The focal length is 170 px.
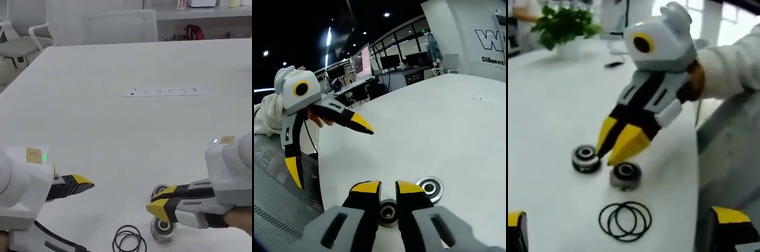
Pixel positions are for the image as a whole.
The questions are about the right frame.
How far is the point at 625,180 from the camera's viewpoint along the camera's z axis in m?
0.195

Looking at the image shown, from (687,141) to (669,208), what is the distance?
153mm

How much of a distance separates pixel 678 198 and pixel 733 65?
22.5 centimetres

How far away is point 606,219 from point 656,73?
0.620 feet

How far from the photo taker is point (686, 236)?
157 millimetres

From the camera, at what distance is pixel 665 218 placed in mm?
175

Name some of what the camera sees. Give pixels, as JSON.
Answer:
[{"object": "white sleeve", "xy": [753, 61]}]

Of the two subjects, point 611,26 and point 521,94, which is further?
point 611,26

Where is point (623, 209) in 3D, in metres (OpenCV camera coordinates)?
(-0.011, 0.099, 0.181)

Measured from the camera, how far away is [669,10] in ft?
0.488

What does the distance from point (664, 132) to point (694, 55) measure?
172mm

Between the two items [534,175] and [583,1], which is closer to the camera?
[534,175]

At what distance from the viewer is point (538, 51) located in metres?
1.074

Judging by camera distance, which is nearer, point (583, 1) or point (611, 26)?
point (583, 1)

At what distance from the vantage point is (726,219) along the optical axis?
82 mm

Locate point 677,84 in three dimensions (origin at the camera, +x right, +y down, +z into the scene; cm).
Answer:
(4.9, -4.6, 17.8)

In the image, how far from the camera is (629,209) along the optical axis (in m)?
0.181

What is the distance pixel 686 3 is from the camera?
12.645 feet
